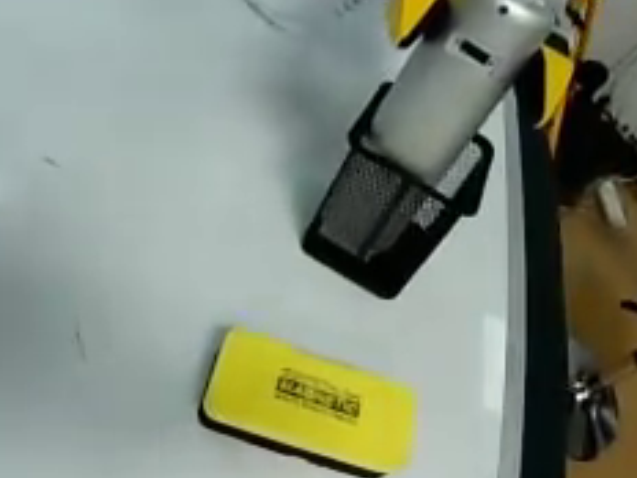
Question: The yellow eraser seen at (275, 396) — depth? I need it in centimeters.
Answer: 28.7 centimeters

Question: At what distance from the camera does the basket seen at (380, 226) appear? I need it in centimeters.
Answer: 33.1 centimeters

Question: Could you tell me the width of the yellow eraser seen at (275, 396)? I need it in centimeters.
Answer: 5.3 centimeters

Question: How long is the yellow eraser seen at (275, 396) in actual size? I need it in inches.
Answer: 4.4 inches

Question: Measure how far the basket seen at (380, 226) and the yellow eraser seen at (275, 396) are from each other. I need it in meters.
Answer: 0.116 meters

